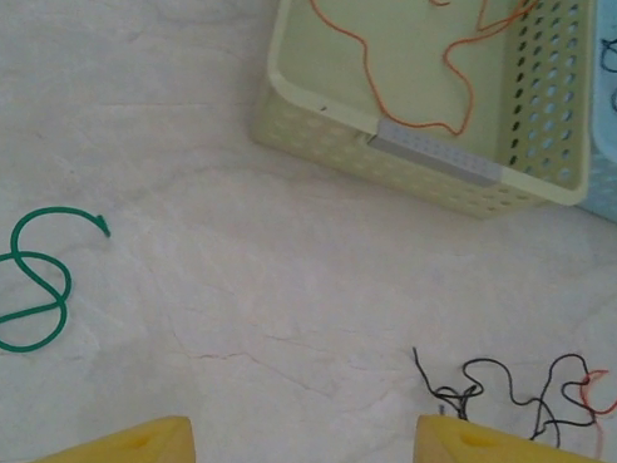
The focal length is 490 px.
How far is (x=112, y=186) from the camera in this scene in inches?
11.36

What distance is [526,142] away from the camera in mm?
361

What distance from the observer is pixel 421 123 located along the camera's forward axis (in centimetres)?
37.3

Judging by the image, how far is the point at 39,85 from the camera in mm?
289

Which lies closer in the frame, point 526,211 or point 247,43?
point 247,43

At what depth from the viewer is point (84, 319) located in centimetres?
26.5

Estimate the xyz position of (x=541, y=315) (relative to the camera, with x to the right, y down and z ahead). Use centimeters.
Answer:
(17.6, 6.4, 37.2)

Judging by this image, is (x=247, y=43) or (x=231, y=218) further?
(x=247, y=43)

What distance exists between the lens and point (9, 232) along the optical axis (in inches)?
10.37

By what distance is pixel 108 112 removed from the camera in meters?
0.299

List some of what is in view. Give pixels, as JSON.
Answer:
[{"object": "green cable", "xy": [19, 285]}]

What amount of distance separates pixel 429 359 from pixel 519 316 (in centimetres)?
8.6

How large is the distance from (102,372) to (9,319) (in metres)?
0.055

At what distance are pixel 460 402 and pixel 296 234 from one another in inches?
6.25

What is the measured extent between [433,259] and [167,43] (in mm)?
232

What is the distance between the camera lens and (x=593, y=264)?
15.86 inches

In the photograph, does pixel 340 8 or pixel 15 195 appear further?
pixel 340 8

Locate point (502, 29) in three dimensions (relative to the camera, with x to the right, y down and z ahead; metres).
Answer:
(0.163, -0.170, 0.424)
